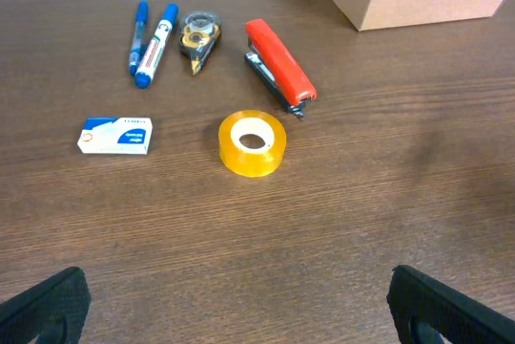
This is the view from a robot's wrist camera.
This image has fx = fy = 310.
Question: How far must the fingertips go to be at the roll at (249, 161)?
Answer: Looks like 14.7 cm.

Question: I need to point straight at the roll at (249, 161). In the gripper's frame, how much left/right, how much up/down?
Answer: It's 0.5 cm right and 2.4 cm down in the gripper's frame.

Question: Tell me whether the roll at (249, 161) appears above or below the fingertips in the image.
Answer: In the image, the roll at (249, 161) is above the fingertips.

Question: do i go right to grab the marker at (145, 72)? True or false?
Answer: False.

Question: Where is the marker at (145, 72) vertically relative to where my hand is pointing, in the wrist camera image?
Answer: It's 2.9 cm up.

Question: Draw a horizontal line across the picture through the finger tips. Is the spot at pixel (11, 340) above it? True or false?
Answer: False.

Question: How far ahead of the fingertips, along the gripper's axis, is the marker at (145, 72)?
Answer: 23.0 cm along the approach axis.

